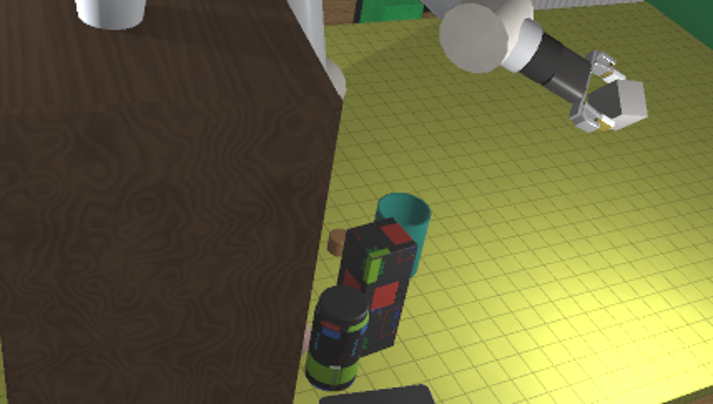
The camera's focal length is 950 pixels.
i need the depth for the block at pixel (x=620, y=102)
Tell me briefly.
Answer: 1.40 metres from the camera.
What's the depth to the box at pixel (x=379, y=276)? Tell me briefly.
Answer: Close to 1.27 metres.
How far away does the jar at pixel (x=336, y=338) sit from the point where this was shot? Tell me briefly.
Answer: Roughly 1.24 metres from the viewpoint.
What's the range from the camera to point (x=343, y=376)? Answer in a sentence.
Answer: That's 1.29 metres.
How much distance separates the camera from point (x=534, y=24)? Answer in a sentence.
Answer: Point (x=534, y=24) sits about 1.36 metres away.
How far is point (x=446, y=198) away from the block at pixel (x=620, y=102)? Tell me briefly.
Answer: Approximately 0.41 metres.
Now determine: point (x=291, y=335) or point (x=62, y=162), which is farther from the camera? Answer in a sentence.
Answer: Point (x=291, y=335) lies farther out.
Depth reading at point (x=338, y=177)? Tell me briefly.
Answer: Estimated at 1.70 metres.
